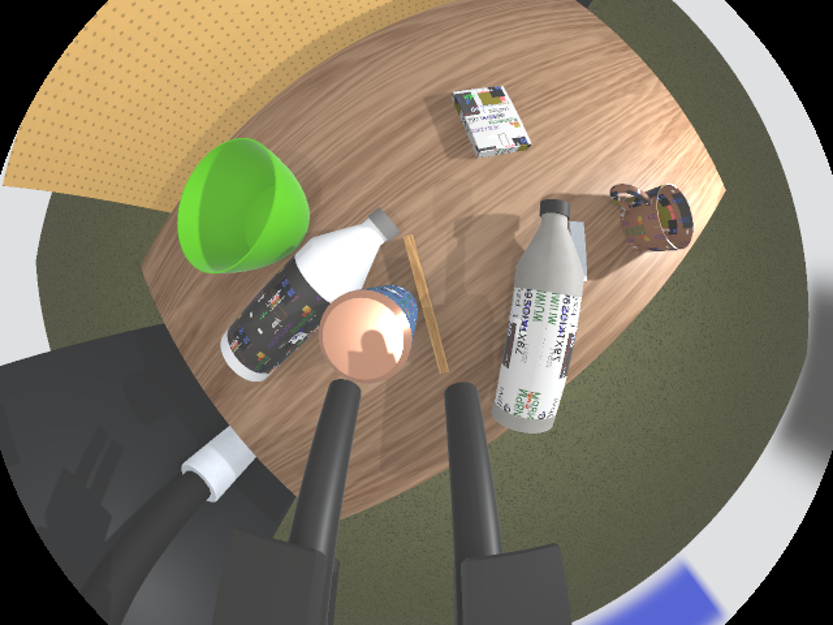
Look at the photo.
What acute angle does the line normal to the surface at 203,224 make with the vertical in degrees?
85 degrees
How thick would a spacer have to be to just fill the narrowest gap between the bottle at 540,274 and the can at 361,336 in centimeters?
8.6cm
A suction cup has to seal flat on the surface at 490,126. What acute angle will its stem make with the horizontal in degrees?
90 degrees
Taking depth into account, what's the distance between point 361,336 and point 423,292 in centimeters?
12.8cm
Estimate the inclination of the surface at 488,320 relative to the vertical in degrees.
90 degrees
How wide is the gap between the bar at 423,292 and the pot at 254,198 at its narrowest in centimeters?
9.8cm
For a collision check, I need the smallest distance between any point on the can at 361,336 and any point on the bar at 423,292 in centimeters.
0.4cm
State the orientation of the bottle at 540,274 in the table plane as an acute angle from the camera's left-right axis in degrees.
83 degrees
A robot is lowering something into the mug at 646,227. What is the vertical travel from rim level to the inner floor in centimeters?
6.1cm
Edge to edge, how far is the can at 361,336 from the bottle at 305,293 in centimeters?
0.6cm
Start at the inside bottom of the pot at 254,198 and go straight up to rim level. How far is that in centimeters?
9.6cm
